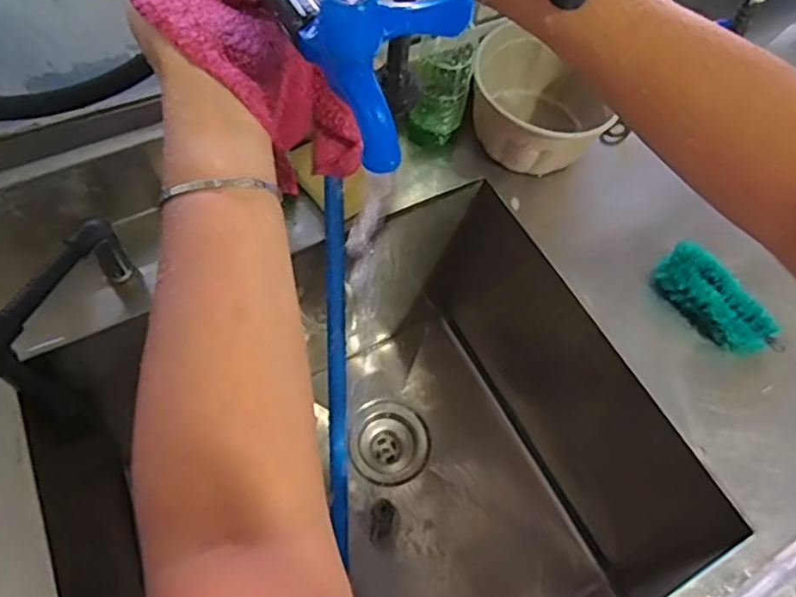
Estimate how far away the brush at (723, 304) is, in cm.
64.1
